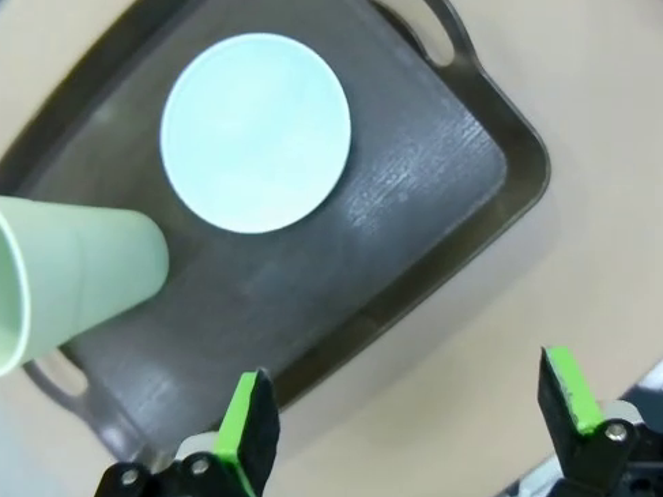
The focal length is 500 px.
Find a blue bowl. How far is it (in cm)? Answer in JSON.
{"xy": [255, 151], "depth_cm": 27.6}
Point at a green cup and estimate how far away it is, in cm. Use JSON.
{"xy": [59, 273], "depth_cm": 19.4}
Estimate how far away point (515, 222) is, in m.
0.294
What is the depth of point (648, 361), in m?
0.311
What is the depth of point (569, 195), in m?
0.317
